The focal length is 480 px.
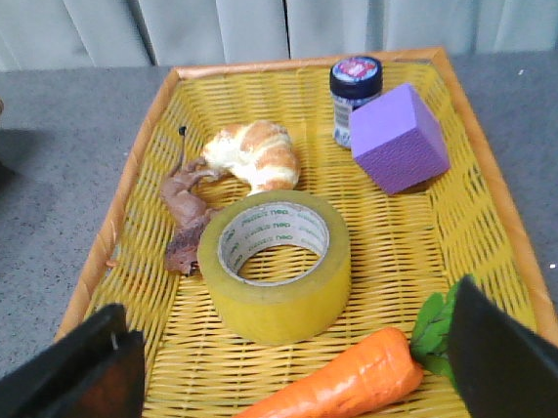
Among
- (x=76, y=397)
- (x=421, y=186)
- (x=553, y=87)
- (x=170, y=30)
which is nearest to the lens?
(x=76, y=397)

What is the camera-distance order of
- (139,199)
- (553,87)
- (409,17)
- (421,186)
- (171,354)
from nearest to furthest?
(171,354), (139,199), (421,186), (553,87), (409,17)

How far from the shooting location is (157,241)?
39.5cm

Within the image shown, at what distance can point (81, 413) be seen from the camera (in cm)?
8.9

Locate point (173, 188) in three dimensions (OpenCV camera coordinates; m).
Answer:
(-0.090, -0.018, 0.410)

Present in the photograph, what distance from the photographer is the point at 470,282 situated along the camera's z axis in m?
0.121

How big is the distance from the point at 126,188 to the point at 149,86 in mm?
277

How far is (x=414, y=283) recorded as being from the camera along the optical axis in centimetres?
36.6

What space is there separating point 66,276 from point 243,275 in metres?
0.157

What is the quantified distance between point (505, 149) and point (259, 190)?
0.819 feet

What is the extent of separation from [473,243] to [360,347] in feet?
0.399

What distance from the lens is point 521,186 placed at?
43.7 centimetres

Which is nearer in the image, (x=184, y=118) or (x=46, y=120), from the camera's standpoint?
(x=184, y=118)

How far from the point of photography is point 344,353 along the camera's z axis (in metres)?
0.288

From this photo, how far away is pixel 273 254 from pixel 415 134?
15.1 cm

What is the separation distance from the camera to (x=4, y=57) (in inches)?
27.16

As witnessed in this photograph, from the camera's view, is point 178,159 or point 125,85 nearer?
point 178,159

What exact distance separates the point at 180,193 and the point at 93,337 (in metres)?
0.317

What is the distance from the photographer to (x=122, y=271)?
355 mm

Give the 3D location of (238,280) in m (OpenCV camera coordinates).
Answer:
(-0.027, 0.048, 0.326)

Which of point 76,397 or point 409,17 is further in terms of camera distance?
point 409,17

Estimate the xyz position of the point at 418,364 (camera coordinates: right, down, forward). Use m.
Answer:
(0.083, 0.092, 0.287)

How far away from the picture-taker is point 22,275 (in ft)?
1.397
